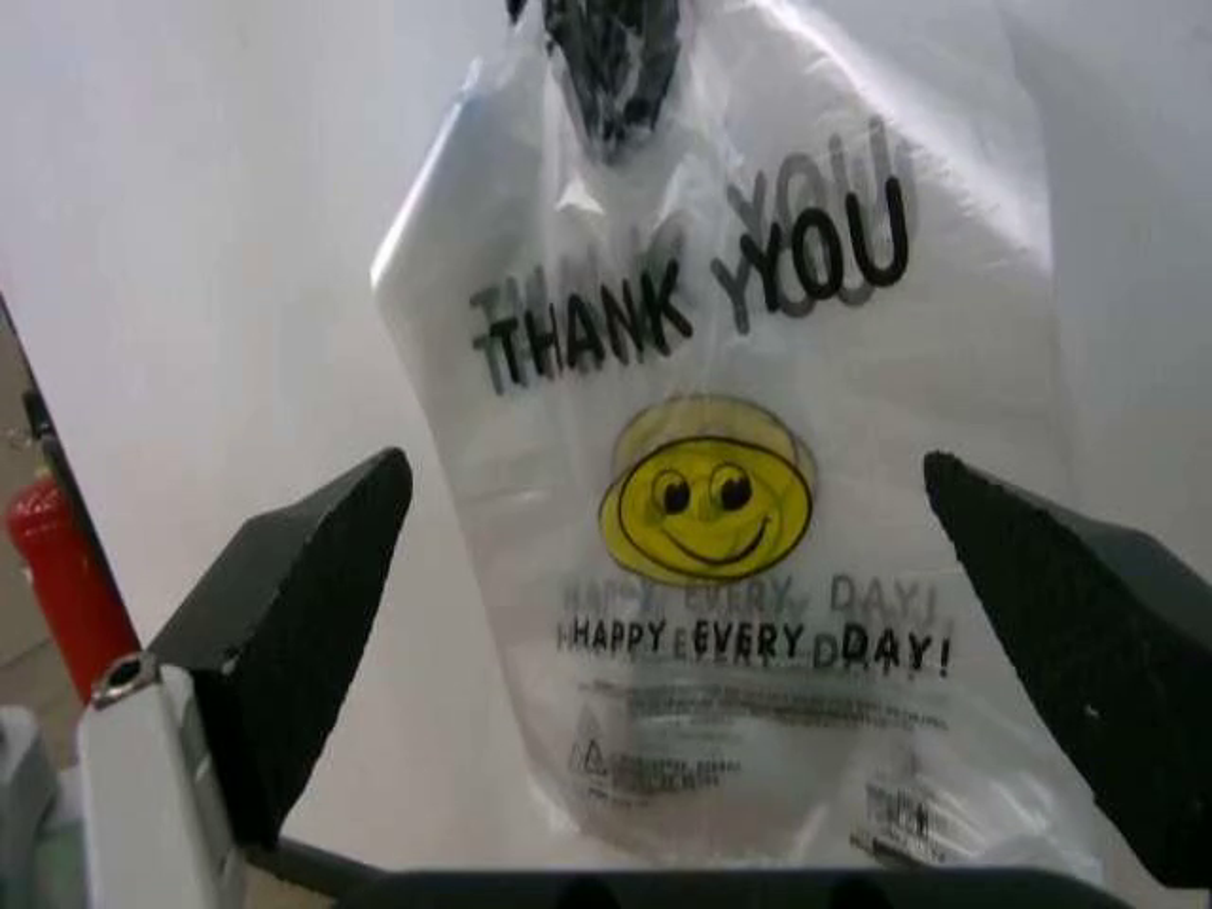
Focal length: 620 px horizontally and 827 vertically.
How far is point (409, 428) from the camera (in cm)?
45.7
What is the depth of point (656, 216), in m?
0.293
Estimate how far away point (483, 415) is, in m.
0.378
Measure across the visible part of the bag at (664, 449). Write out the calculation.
True size ~ 32.1 cm
Opposite edges: (444, 465), (1062, 421)
Size in the image = sqrt((1062 - 444)**2 + (465 - 421)**2) = 620 px
